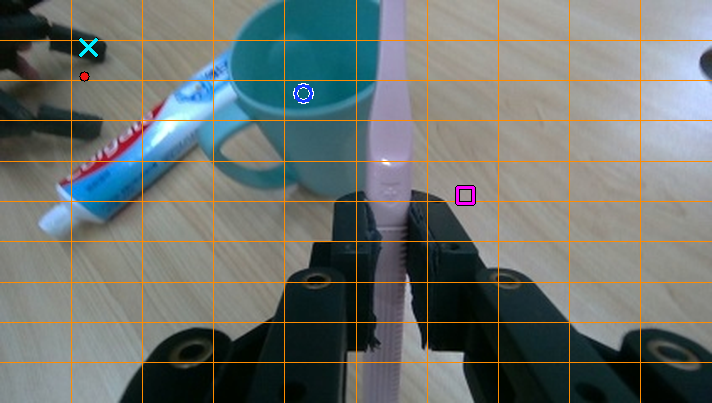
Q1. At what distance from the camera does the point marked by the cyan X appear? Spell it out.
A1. Three hundred twenty-nine millimetres

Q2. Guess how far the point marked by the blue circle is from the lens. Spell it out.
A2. Two hundred forty-five millimetres

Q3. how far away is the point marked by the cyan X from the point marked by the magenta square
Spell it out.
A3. Three hundred fifty-four millimetres

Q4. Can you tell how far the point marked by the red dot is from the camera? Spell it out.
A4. Three hundred thirty-nine millimetres

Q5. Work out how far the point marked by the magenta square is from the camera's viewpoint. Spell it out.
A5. Two hundred forty-four millimetres

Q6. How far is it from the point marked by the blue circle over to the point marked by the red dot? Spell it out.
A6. Two hundred forty-two millimetres

